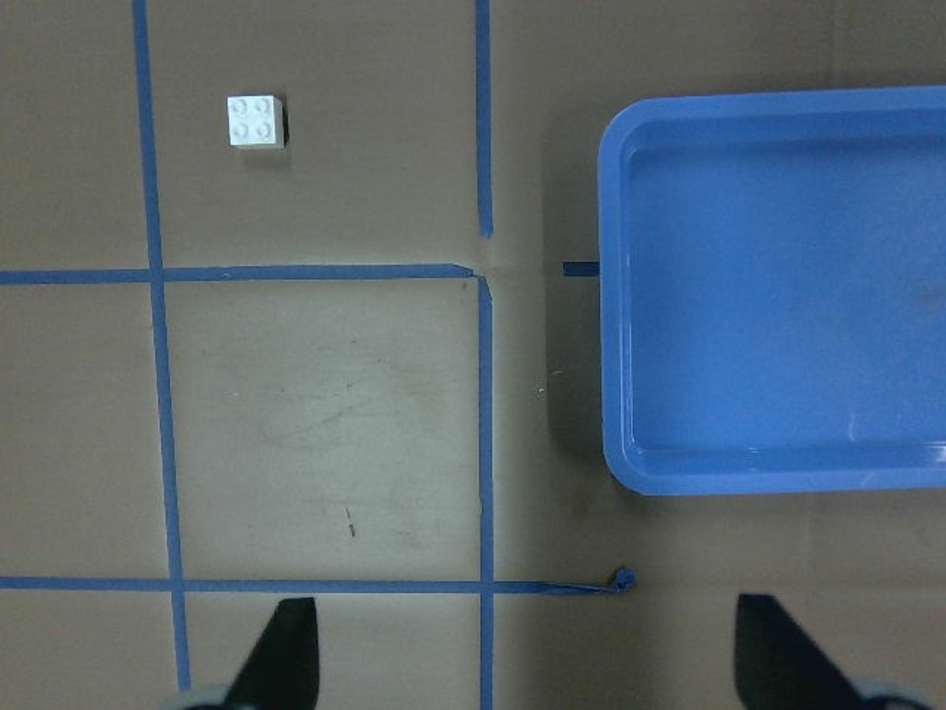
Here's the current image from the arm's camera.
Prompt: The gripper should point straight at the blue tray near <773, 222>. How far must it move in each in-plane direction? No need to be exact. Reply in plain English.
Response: In the wrist camera view, aligning the jaws with the blue tray near <773, 222> takes a move of 0.19 m right and 0.12 m up.

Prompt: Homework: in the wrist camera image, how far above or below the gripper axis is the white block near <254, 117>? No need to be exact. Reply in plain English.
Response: In the gripper's frame, the white block near <254, 117> sits relative to its pointing line, up or down, at 0.19 m up.

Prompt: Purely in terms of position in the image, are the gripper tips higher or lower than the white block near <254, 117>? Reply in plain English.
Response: The gripper tips are lower in the image.

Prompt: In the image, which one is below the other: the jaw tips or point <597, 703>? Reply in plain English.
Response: Point <597, 703> appears below the jaw tips in the image.

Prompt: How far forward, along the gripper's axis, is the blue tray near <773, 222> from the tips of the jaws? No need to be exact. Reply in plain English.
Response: The forward distance from the fingertips along the approach axis to the blue tray near <773, 222> is 0.34 m.

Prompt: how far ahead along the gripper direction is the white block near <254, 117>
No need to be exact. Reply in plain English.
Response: The white block near <254, 117> lies ahead of the gripper tips, along the gripper axis, by 0.33 m.

